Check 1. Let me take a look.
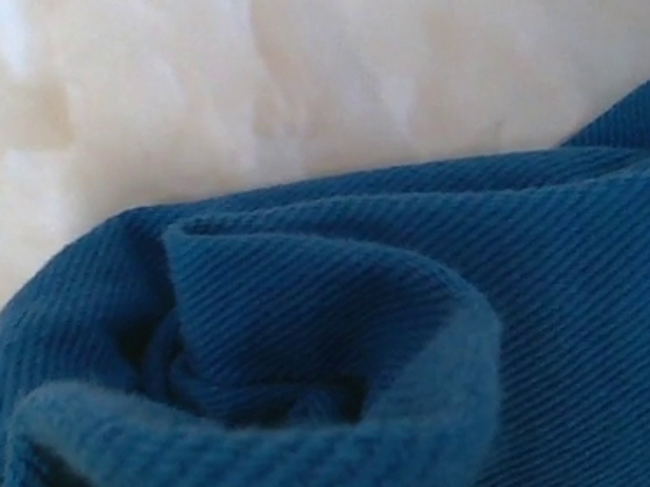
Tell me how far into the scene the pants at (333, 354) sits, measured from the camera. About 97 mm.
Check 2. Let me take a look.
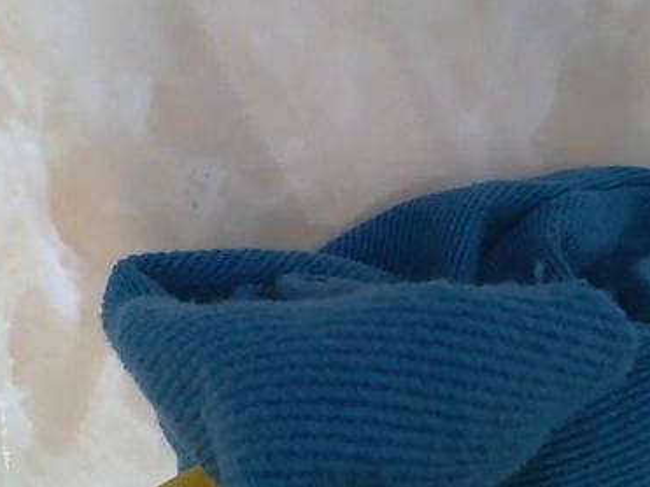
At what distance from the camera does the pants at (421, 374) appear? About 64 mm.
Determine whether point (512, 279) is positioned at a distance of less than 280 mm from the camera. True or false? True.
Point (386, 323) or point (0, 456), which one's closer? Point (386, 323).
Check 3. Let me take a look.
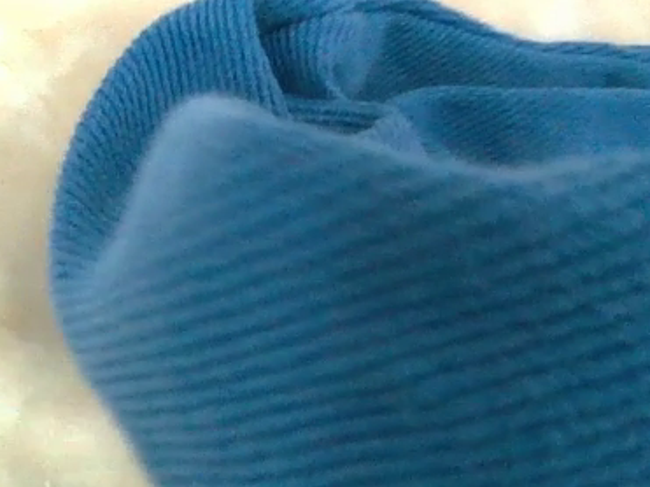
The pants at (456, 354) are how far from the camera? About 61 mm.
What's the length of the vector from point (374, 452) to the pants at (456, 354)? About 12 mm.
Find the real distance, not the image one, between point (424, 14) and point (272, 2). About 33 mm.
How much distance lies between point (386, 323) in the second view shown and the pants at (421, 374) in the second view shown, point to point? About 6 mm.
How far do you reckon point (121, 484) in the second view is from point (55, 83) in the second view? About 74 mm.
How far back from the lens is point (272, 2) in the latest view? About 105 mm.
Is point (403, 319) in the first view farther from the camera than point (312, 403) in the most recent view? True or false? True.
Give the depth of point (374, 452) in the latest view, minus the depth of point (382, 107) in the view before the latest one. -68 mm.
